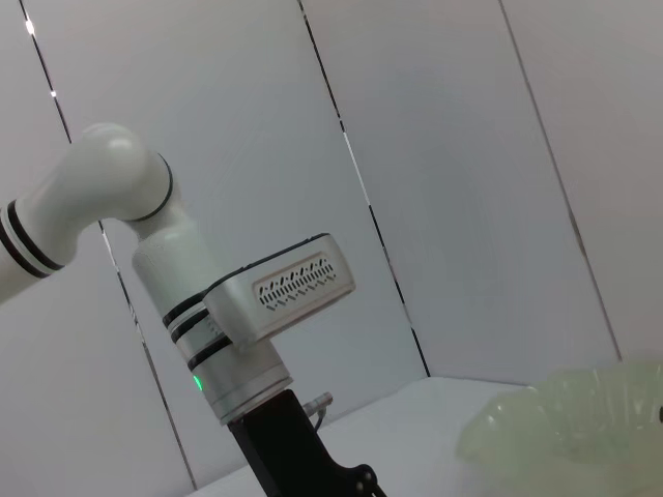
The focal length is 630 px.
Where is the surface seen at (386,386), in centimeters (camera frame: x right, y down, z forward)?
(7.8, 22.1, 101.2)

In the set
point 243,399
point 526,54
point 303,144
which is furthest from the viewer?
point 303,144

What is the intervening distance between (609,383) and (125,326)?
61.6cm

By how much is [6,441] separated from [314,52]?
0.713m

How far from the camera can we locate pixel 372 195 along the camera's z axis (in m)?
1.014

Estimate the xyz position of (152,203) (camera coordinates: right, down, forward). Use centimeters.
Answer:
(-13.2, -3.3, 44.7)

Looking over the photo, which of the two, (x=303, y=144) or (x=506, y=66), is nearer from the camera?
(x=506, y=66)

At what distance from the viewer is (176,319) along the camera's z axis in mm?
436

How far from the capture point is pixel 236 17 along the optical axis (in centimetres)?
97.1

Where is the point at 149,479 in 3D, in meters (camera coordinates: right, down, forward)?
(-0.259, 0.316, 0.869)

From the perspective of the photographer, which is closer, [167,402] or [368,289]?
[167,402]

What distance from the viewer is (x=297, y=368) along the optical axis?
3.152ft

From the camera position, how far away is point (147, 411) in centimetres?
87.7

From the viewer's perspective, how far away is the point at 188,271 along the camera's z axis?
1.446ft

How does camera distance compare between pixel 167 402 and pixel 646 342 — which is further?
pixel 167 402

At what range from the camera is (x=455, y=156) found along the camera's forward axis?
2.656 ft

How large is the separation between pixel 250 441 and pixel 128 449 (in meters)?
0.522

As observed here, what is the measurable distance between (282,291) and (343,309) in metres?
0.587

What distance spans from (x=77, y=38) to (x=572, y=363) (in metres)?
0.783

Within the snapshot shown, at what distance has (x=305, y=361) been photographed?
0.966m

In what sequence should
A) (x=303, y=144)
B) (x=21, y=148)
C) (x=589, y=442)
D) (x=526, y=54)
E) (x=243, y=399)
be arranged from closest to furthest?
(x=243, y=399) → (x=589, y=442) → (x=526, y=54) → (x=21, y=148) → (x=303, y=144)

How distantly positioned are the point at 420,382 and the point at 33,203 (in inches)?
28.19

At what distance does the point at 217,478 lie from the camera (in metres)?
0.901
